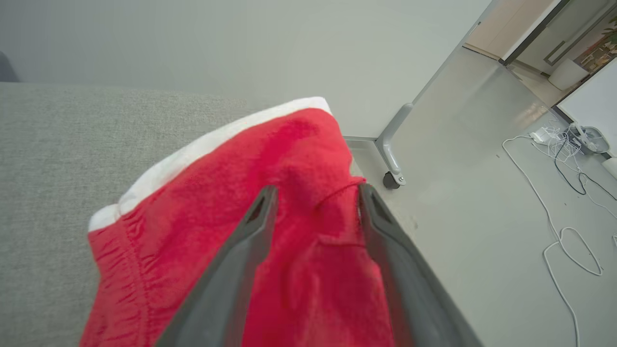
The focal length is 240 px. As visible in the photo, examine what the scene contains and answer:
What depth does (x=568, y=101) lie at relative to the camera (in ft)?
7.534

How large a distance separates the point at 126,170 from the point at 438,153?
1.324 meters

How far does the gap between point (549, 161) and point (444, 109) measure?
0.856 metres

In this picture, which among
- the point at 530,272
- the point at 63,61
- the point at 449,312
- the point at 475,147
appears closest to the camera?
the point at 449,312

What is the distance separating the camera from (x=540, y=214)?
1.180 m

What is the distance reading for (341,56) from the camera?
568 mm

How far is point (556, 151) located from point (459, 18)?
6.379 ft

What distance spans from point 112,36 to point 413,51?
0.660 metres

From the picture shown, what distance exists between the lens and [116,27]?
0.400 meters

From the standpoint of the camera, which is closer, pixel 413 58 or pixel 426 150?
pixel 413 58

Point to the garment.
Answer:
[217,202]

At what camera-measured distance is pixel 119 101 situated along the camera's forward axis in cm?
23.6

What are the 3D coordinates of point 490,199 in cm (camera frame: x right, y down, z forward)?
(87.6, 13.2, 112.3)

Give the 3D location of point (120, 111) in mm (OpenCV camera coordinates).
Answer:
(-182, -59, 226)

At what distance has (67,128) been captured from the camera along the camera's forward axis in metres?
0.192

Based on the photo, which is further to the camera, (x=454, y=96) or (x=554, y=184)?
(x=454, y=96)

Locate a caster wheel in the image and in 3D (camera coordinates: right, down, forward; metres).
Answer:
[391, 180], at (0.287, 0.030, 0.819)

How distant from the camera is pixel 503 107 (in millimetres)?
1954

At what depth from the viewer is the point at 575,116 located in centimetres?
224.5
